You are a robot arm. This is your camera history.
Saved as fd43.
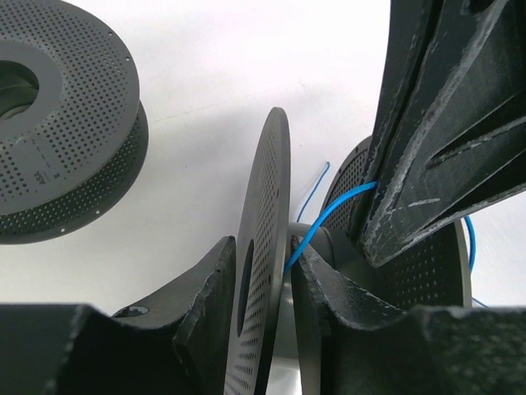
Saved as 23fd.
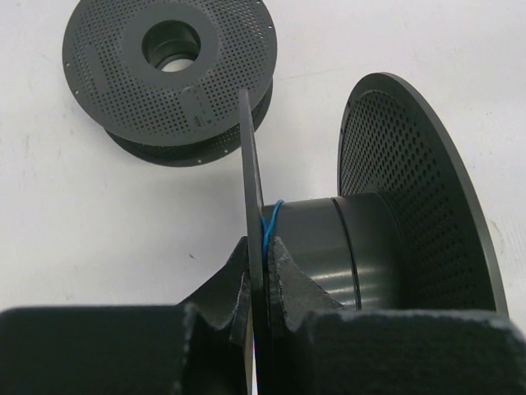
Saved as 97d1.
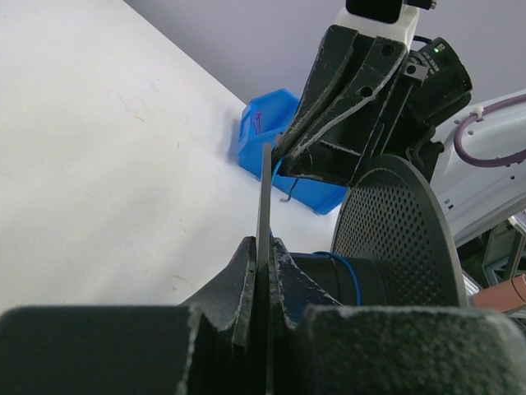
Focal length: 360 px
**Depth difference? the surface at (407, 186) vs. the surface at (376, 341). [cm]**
Around 13.8 cm

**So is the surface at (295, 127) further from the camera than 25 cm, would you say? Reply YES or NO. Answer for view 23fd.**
YES

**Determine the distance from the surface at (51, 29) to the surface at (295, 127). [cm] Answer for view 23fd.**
Around 30.1 cm

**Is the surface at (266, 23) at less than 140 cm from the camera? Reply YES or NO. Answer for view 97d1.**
YES

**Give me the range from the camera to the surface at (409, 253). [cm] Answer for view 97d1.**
Around 16.2 cm

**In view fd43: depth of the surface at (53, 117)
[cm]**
Around 25.8 cm

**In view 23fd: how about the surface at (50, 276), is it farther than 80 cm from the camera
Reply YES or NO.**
NO

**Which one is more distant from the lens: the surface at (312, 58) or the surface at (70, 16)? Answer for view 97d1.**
The surface at (312, 58)

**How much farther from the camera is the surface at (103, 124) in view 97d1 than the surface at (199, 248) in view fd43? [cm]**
18.5 cm

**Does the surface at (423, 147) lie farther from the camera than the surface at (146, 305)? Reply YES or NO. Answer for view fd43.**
YES

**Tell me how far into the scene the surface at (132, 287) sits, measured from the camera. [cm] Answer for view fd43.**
Around 28.5 cm

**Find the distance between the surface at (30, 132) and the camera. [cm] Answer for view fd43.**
Around 25.1 cm

